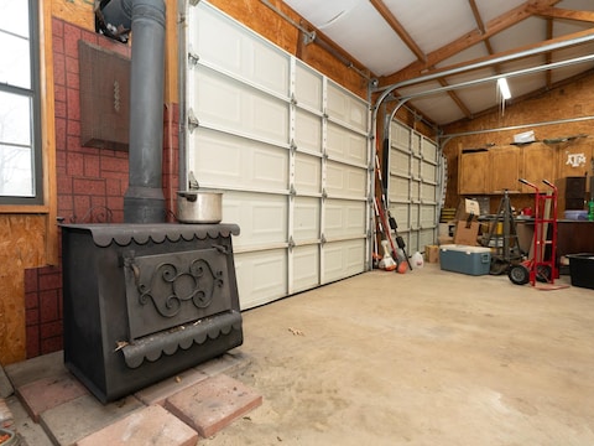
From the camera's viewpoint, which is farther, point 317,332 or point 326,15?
point 326,15

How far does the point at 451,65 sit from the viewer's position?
554 centimetres

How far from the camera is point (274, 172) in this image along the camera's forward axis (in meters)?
3.67

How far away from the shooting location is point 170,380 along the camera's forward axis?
191cm

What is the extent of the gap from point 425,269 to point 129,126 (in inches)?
211

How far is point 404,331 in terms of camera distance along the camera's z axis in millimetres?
2804

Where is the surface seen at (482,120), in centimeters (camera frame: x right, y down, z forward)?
(492, -272, 862)

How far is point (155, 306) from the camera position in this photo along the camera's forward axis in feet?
5.76

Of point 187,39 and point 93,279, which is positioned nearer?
point 93,279

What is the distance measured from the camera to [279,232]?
374 centimetres

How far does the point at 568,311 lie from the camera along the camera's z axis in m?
3.43

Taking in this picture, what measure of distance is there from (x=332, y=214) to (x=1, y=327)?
3.66m

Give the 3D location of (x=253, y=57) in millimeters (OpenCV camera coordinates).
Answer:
(-463, -1733, 3361)

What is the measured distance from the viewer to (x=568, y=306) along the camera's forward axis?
11.9 feet

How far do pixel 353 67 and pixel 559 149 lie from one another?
5552 millimetres

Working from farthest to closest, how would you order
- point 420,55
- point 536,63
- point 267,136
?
1. point 536,63
2. point 420,55
3. point 267,136

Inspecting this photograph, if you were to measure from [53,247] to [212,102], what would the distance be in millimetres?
1763

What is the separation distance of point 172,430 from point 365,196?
183 inches

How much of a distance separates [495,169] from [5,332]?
933 centimetres

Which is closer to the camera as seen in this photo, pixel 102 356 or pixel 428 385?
pixel 102 356

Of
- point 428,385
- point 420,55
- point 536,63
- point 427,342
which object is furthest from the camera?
point 536,63

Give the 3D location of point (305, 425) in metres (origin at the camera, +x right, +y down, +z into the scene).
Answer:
(0.04, 0.97, 1.55)

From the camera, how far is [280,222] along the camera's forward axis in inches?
148
